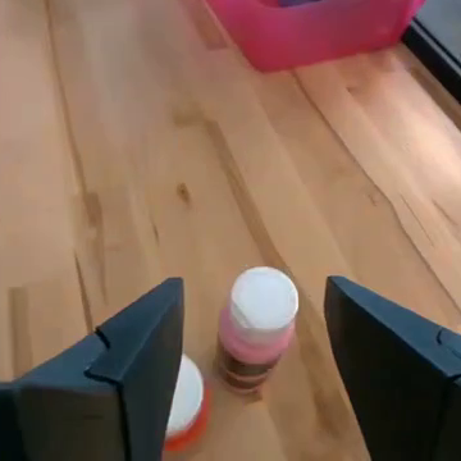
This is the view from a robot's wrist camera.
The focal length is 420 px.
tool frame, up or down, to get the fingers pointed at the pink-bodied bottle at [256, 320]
Go down.
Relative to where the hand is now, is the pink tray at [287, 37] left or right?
Right, I think.
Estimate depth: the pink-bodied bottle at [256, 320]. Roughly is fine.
About 156 millimetres.
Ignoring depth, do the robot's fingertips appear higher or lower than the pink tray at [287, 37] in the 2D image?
In the 2D image, the robot's fingertips appear lower than the pink tray at [287, 37].
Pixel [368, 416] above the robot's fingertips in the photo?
No.
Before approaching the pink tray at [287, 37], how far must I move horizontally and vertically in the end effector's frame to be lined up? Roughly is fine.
Move the gripper 44 millimetres right and 83 millimetres up.
